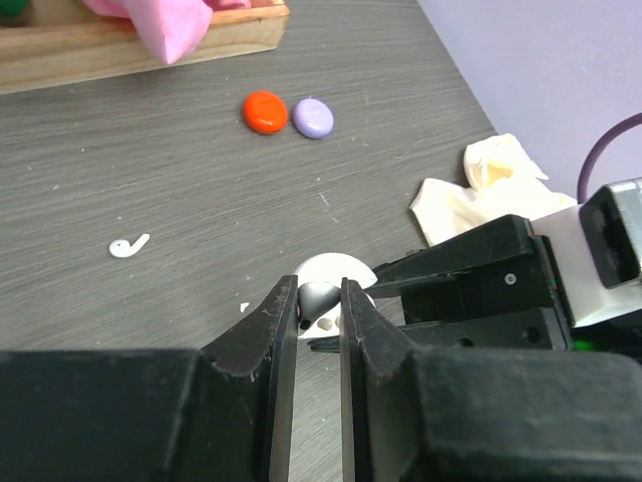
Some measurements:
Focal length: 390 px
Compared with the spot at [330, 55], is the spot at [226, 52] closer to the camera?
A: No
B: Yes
B: Yes
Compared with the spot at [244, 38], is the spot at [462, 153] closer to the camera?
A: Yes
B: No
B: No
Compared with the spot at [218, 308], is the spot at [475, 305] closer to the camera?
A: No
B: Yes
B: Yes
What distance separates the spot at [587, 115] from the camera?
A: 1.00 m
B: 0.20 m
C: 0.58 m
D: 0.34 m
C: 0.58 m
